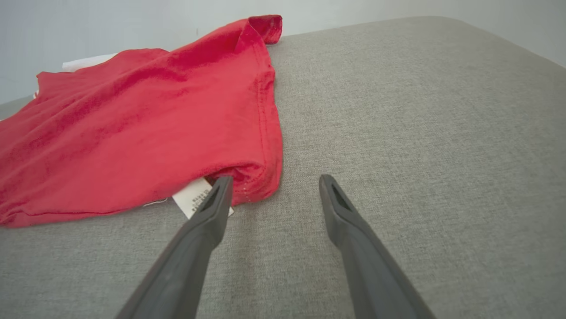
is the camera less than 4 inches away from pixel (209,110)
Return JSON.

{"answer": false}

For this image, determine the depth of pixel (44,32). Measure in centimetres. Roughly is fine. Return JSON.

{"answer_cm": 48}

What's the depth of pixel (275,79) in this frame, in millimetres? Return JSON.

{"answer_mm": 229}

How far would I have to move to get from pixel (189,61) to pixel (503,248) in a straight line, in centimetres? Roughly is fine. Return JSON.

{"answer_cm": 31}

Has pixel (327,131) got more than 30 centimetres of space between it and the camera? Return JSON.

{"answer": false}

